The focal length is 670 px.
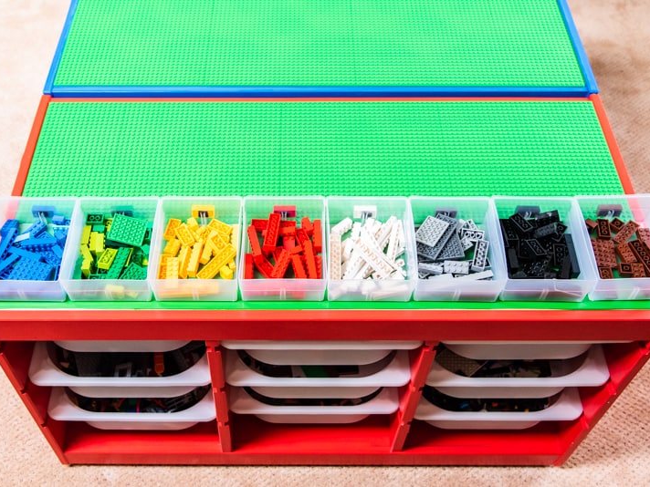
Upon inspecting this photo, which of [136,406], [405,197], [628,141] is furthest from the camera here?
[628,141]

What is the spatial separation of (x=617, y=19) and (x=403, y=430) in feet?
7.01

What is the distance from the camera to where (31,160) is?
1530 mm

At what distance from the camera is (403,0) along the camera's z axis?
1906 millimetres

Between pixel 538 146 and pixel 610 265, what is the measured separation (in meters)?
0.37

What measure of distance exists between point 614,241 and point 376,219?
508 mm

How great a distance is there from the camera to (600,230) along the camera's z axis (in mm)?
1441

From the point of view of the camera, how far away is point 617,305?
53.4 inches

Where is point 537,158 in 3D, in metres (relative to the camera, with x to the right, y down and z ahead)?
(0.50, -0.20, 1.58)

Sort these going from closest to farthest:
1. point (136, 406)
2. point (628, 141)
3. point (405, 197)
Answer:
point (405, 197) < point (136, 406) < point (628, 141)

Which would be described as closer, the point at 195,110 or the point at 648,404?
the point at 195,110

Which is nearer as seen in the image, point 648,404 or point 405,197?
point 405,197

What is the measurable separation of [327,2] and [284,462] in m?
1.28

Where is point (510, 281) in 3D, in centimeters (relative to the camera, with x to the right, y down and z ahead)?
(36, 7, 131)

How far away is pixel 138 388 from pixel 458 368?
0.77 m

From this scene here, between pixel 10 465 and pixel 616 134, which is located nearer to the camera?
pixel 10 465

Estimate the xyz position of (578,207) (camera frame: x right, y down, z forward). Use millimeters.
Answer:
(541, -77, 1432)

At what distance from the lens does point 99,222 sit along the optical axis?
1.43m

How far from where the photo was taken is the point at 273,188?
150 centimetres

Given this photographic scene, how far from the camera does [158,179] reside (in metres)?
1.51

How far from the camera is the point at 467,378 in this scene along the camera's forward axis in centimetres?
156

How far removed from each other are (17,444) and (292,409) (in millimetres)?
792

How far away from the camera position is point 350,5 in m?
1.88
